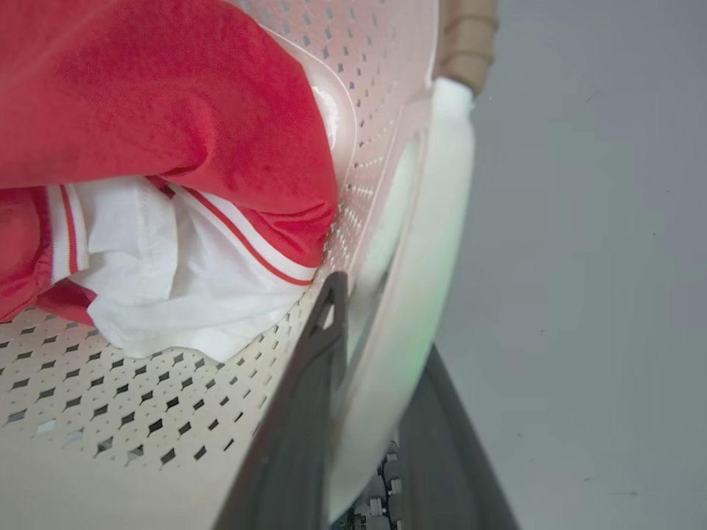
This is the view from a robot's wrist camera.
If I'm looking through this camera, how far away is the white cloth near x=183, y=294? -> 19.4 cm
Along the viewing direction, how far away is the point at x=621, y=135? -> 42.4 cm
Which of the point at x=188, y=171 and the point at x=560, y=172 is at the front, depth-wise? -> the point at x=188, y=171
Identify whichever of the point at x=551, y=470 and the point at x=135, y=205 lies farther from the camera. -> the point at x=551, y=470
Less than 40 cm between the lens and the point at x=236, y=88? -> yep
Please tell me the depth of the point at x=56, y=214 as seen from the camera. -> 16.1 cm
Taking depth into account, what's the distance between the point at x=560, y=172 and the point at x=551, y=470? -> 36.9 cm
